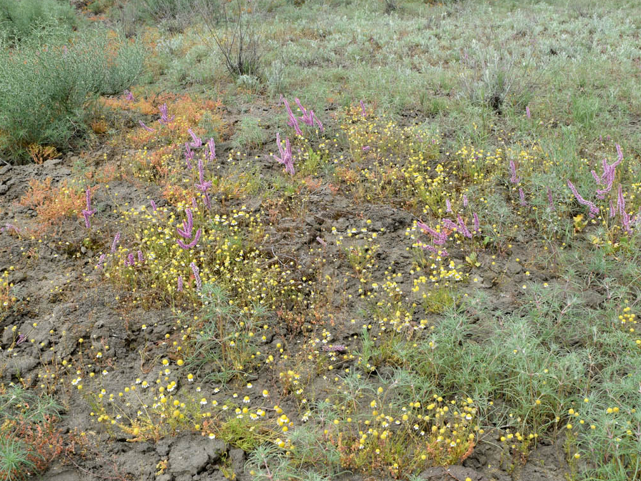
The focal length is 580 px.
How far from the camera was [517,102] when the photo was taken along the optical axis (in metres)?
7.69

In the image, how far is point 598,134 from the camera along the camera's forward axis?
6750mm

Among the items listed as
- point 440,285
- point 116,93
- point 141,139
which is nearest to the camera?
point 440,285

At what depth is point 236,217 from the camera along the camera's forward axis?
5.28 m

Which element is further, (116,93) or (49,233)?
(116,93)

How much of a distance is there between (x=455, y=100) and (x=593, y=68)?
3030 millimetres

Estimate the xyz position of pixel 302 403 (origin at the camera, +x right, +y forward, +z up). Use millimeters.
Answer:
(-105, 3382, -961)

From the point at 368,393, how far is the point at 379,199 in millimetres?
2609

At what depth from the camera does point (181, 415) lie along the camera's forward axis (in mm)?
3256

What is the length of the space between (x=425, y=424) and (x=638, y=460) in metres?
1.05

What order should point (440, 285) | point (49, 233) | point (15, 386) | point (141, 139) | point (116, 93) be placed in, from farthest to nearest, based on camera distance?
point (116, 93) > point (141, 139) > point (49, 233) > point (440, 285) > point (15, 386)

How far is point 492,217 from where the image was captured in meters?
5.18

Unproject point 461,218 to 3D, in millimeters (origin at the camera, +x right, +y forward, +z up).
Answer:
(1229, 5017, 189)

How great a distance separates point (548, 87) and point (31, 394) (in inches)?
307

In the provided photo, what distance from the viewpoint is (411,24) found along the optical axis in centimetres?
1427

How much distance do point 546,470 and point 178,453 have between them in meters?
1.96

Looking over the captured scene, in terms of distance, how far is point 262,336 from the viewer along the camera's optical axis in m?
4.00

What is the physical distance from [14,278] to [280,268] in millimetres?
2178

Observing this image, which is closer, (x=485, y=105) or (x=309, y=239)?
(x=309, y=239)

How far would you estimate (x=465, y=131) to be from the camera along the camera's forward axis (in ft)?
22.7

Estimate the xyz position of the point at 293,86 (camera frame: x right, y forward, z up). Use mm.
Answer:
(-416, 9046, 2394)

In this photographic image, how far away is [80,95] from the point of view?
730 cm

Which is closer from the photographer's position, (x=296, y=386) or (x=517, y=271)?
(x=296, y=386)
